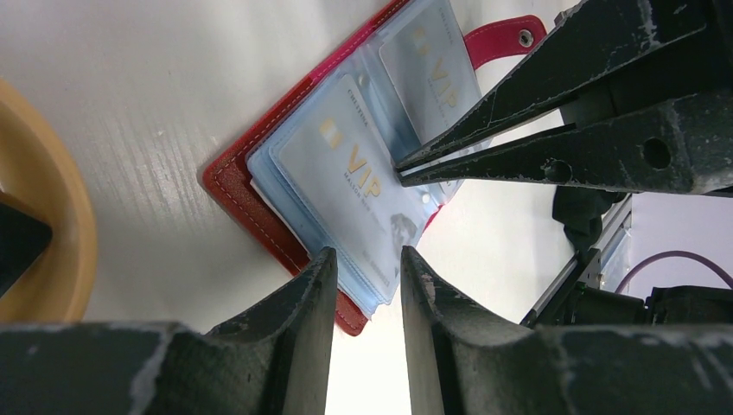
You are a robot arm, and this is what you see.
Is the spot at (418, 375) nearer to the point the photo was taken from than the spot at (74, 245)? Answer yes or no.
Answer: No.
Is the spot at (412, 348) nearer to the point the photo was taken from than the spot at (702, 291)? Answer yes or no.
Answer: Yes.
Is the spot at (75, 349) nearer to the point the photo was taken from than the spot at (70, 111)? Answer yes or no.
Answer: Yes.
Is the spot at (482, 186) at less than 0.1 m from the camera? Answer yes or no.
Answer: No.
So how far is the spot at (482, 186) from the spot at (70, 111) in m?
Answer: They're about 0.220 m apart.
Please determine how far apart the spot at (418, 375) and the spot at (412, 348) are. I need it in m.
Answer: About 0.011 m apart.
